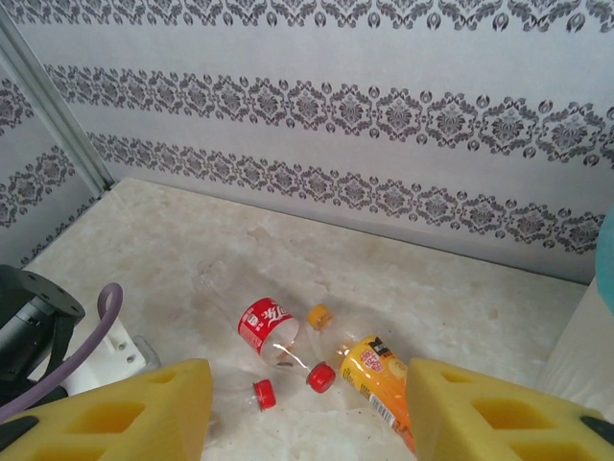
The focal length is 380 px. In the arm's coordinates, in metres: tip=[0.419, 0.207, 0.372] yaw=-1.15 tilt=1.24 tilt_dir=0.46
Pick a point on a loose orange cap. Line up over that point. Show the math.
Loose orange cap: at (318, 315)
Spot straight below the gripper: below the picture
Offset right in the picture ≈ -0.028 m
Offset up in the picture ≈ 0.217 m
Picture right, in the arm's axes = (cos(yaw), sin(yaw)) = (cos(-1.15), sin(-1.15)) = (0.408, -0.913)
Picture up, in the arm's axes = (-sin(yaw), cos(yaw)) = (0.913, 0.408)
Move = offset right * picture right + offset up * picture up = -0.028 * (0.408, -0.913) + 0.217 * (0.913, 0.408) = (0.187, 0.114) m
Target = tip + move = (0.419, 0.207) + (0.187, 0.114) = (0.606, 0.321) m
Length of the move = sqrt(0.187^2 + 0.114^2) = 0.219 m
Already lined up (within 0.02 m)? 0.219 >= 0.02, so no
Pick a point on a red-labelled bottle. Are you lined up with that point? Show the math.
Red-labelled bottle: at (268, 326)
Spot straight below the gripper: below the picture
Offset right in the picture ≈ -0.086 m
Offset up in the picture ≈ 0.197 m
Picture right, in the arm's axes = (cos(yaw), sin(yaw)) = (cos(-1.15), sin(-1.15)) = (0.408, -0.913)
Picture up, in the arm's axes = (-sin(yaw), cos(yaw)) = (0.913, 0.408)
Move = offset right * picture right + offset up * picture up = -0.086 * (0.408, -0.913) + 0.197 * (0.913, 0.408) = (0.145, 0.159) m
Target = tip + move = (0.419, 0.207) + (0.145, 0.159) = (0.564, 0.366) m
Length of the move = sqrt(0.145^2 + 0.159^2) = 0.215 m
Lined up (within 0.02 m)? 0.215 >= 0.02, so no
